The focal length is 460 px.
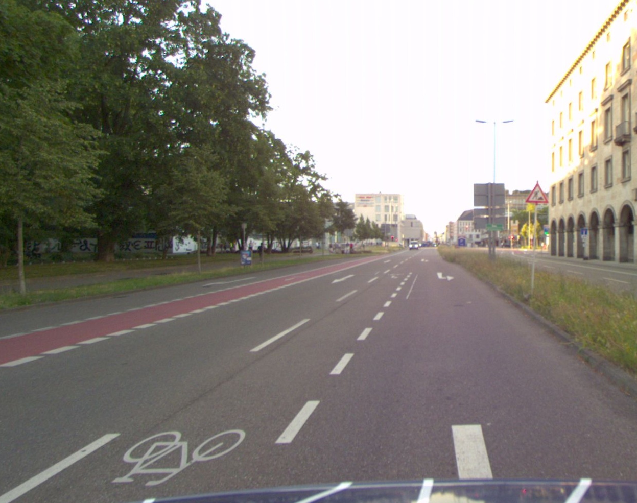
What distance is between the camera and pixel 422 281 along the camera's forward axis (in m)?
19.1

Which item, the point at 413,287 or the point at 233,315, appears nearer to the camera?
the point at 233,315

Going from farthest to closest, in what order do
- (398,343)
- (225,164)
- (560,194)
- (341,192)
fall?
(341,192) > (560,194) > (225,164) > (398,343)

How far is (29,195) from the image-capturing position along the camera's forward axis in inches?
631

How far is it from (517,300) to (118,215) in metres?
23.0

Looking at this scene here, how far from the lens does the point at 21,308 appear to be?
15.0 meters

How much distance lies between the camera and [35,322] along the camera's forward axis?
511 inches

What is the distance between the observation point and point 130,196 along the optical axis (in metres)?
27.4

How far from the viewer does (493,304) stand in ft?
37.3

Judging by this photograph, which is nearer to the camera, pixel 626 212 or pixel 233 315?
pixel 233 315

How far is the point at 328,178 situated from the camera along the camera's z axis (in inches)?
2506

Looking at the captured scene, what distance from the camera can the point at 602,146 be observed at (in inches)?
1411

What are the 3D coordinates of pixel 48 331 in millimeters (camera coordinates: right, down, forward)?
(-5412, 1683, 11482)

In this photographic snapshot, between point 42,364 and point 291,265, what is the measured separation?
28.5 metres

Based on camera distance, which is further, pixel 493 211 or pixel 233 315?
pixel 493 211

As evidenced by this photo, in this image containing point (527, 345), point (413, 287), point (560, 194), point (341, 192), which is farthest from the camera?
point (341, 192)

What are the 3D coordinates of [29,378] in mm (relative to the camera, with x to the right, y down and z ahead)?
(-3653, 1680, 7318)

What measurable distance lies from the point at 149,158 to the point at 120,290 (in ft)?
30.9

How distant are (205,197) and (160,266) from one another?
7.94 meters

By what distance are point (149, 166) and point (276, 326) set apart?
2150 cm

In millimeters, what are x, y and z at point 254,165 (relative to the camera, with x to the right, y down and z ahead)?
(-4948, -7559, 43217)

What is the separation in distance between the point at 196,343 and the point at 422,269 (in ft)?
66.4

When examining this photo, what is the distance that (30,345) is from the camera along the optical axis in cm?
981
